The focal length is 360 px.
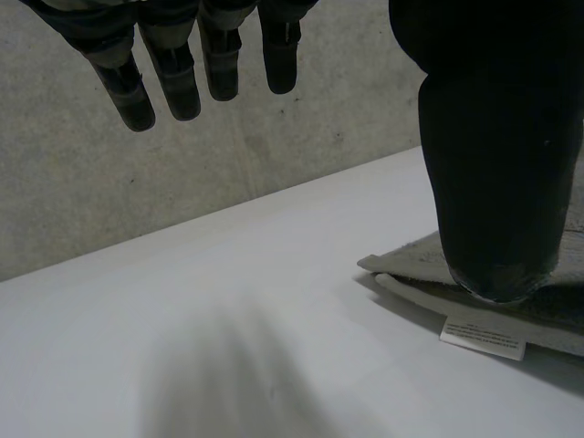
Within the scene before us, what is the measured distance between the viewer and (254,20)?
66.1cm

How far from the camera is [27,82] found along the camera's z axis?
1.816 feet

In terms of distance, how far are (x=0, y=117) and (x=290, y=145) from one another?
486mm

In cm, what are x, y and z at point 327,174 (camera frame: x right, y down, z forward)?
(7.5, -10.3, 78.2)

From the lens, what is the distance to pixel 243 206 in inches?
27.30

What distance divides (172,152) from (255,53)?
0.24 meters

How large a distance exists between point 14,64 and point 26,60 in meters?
0.02

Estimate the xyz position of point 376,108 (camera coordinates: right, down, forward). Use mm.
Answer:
(186, -254, 796)

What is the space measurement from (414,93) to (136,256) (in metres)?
0.69

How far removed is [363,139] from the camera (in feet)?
2.62

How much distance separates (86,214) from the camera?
2.040 feet

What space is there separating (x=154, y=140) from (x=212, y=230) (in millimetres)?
202

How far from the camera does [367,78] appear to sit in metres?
0.77

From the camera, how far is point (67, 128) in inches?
23.02

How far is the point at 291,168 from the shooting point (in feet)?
2.46

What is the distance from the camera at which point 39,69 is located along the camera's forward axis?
556 millimetres

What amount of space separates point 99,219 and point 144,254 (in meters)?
0.15

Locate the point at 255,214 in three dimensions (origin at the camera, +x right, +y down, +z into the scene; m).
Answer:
(-0.065, -0.012, 0.616)
